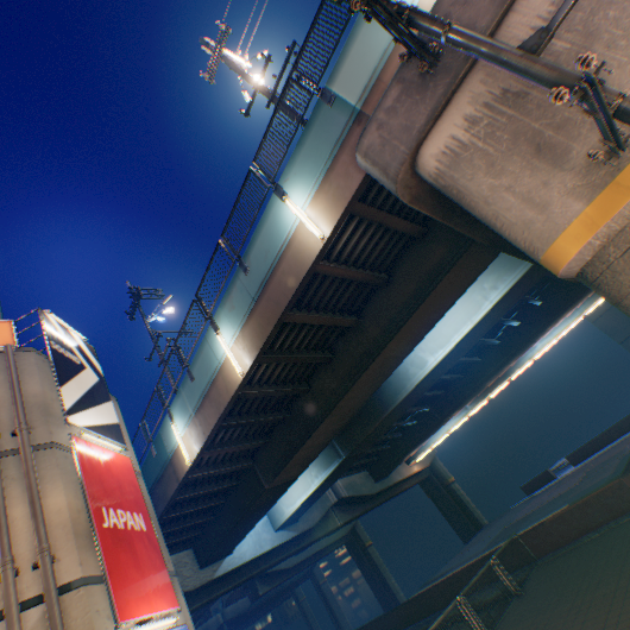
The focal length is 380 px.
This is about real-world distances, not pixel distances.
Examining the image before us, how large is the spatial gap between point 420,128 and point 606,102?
12.2 feet

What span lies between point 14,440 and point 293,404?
9311 millimetres

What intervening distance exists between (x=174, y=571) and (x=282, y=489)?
28.1 ft

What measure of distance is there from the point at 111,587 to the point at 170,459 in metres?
8.48

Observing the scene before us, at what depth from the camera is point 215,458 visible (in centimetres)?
1559

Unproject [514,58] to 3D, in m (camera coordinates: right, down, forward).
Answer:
(2.10, -2.69, 4.28)

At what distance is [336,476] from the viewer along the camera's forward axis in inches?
881

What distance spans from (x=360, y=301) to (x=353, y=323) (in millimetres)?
808

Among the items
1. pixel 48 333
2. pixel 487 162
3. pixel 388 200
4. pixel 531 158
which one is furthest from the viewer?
pixel 48 333

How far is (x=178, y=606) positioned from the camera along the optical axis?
8.75m

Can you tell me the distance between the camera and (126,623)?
7.16 m

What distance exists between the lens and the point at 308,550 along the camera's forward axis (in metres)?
40.1

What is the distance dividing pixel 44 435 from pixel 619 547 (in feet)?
48.2

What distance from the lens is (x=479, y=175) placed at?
623 cm

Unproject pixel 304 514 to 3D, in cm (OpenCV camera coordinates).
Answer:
(-74, 1417, 2619)

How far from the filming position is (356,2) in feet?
16.0

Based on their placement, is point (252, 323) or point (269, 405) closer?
point (252, 323)

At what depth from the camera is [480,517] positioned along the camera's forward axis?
36.7m

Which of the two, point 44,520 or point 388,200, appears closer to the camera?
point 44,520

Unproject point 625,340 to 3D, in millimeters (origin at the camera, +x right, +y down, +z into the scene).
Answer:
(29933, 2597, 37919)

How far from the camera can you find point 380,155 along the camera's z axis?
7434 millimetres

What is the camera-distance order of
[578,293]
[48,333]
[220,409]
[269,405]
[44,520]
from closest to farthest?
[44,520]
[48,333]
[220,409]
[269,405]
[578,293]

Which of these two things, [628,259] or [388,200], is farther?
[388,200]
